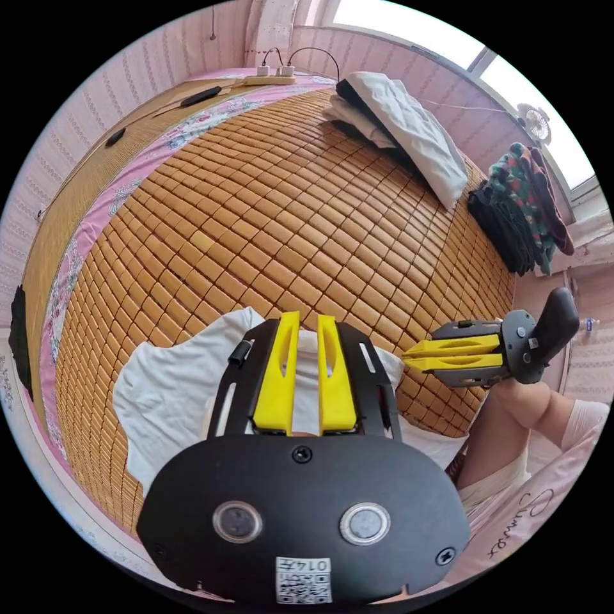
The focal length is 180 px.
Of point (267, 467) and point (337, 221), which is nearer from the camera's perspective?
point (267, 467)

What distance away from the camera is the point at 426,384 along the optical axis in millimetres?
219

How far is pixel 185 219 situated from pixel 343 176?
0.869ft

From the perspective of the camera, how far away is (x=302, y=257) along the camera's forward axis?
0.729 ft

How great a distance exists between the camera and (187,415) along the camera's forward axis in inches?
7.01

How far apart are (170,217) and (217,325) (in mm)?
198

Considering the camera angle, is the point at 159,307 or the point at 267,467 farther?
the point at 159,307

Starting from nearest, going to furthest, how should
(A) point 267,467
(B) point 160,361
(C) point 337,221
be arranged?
(A) point 267,467 < (B) point 160,361 < (C) point 337,221

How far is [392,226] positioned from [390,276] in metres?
0.09

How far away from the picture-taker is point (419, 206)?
0.27 m

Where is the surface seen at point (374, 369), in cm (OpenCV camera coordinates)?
(3.1, 2.8, 8.0)

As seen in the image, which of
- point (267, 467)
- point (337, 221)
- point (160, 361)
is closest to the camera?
point (267, 467)

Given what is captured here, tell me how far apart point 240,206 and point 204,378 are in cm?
23.8

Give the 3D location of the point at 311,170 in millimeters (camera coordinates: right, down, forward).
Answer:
(2, -238, 247)

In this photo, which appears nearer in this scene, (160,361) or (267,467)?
(267,467)

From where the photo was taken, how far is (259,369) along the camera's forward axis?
3.07 inches

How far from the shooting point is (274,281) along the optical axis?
216 millimetres

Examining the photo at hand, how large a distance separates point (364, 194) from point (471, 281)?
10.08 inches

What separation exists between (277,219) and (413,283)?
21.5cm

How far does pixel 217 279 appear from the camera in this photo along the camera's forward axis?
0.674 feet

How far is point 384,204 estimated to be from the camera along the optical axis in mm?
253

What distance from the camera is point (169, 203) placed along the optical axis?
0.21 metres

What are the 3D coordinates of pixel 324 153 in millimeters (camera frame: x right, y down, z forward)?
(27, -297, 258)
